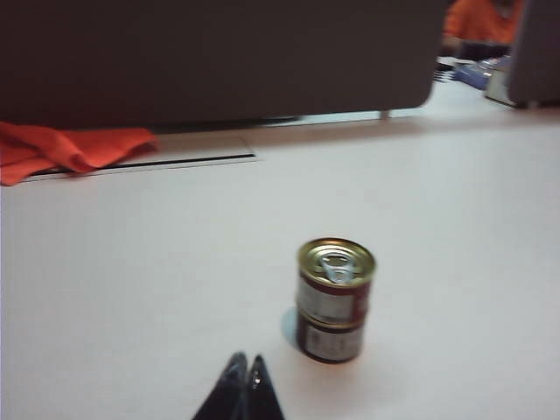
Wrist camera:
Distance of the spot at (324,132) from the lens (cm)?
approx. 74.6 centimetres
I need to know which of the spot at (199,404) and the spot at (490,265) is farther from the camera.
the spot at (490,265)
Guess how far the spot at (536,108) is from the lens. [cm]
approx. 97.1 centimetres
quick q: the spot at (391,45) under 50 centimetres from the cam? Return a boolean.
false
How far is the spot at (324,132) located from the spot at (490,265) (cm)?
approx. 42.2 centimetres
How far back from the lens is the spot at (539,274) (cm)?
approx. 39.3 centimetres
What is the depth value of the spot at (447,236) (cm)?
approx. 44.5 centimetres
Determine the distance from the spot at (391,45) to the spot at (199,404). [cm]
approx. 69.4 centimetres
